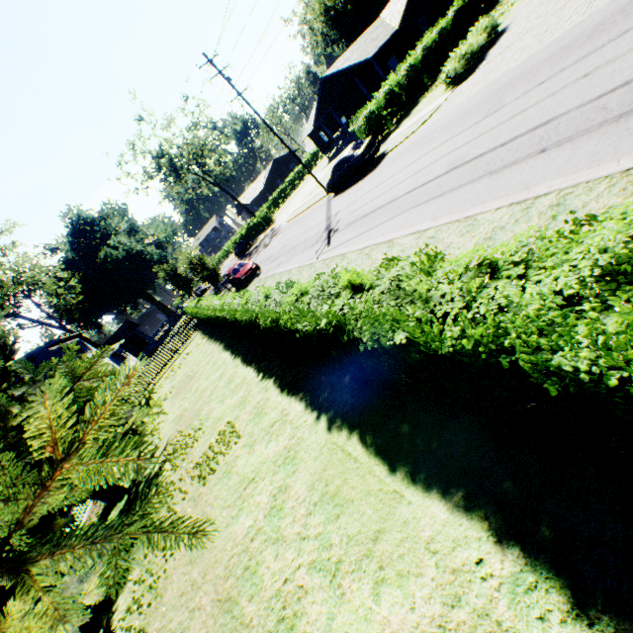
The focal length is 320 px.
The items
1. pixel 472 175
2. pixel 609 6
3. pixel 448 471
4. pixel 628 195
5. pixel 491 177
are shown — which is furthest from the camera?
pixel 609 6

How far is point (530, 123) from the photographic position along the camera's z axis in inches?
309

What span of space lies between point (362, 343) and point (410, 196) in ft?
27.3

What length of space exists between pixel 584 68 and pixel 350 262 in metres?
7.37

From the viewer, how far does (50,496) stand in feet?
6.91

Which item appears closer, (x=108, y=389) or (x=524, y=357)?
(x=524, y=357)

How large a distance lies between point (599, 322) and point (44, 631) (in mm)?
4077

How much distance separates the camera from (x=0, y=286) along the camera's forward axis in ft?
134

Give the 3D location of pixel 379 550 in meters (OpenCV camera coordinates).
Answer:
(0.73, 2.71, 3.67)

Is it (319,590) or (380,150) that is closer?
(319,590)

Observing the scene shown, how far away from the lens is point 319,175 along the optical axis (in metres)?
41.4

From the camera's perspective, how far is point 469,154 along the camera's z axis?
9.38m

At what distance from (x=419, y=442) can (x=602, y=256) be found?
3083 mm

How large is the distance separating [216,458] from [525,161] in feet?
33.8

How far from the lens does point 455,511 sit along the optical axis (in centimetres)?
335

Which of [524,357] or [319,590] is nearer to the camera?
[524,357]

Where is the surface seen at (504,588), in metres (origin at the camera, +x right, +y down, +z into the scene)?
(1.59, 2.31, 2.68)

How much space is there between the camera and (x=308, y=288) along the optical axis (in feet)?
21.0

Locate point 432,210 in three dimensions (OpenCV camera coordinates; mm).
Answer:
(3213, -2939, 8750)

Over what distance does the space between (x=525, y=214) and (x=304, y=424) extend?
5674 mm

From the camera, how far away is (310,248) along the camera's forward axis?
1692 cm

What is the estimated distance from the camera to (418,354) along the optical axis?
11.2 feet

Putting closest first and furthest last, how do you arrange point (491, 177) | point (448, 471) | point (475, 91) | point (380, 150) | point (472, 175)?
point (448, 471) < point (491, 177) < point (472, 175) < point (475, 91) < point (380, 150)
